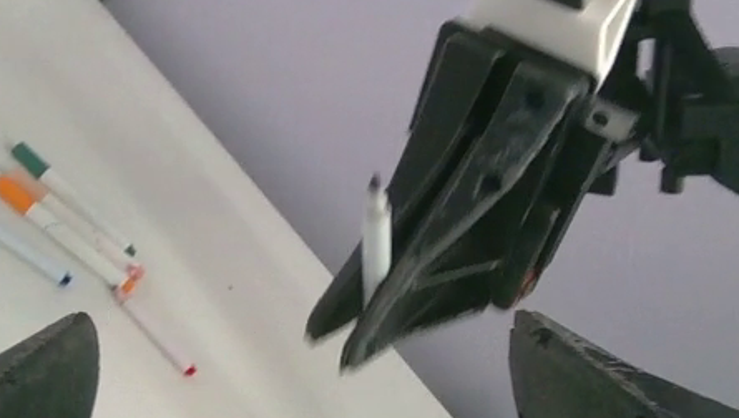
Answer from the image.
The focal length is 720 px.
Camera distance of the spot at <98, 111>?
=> approximately 66.1 cm
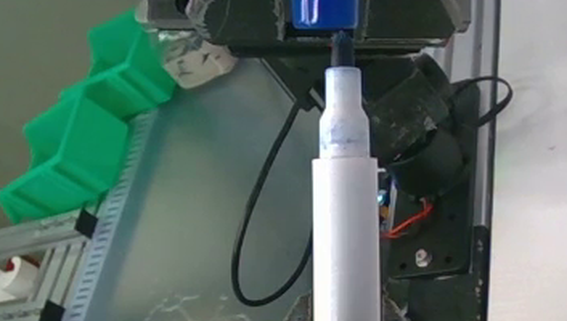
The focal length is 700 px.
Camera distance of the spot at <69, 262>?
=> approximately 85.9 cm
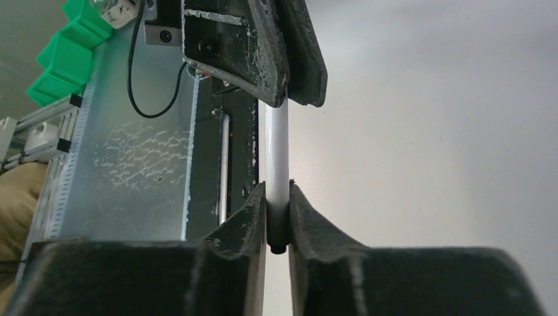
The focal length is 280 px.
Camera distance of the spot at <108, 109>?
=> approximately 63.0 cm
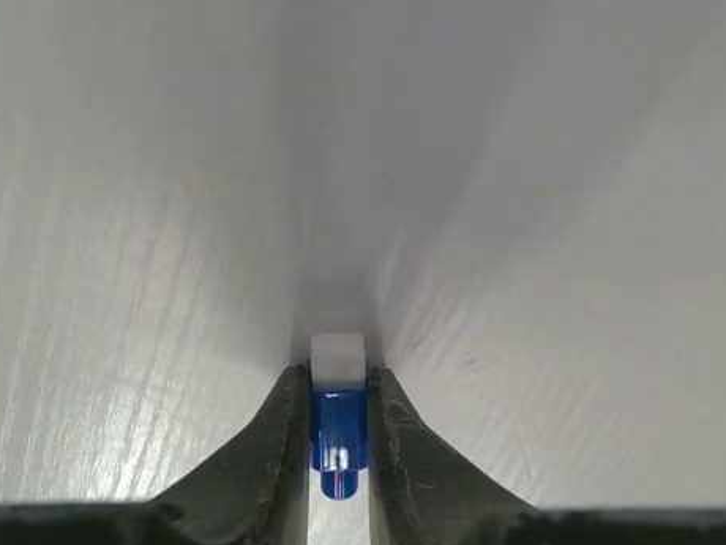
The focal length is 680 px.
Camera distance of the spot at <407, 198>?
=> approximately 13.1 cm
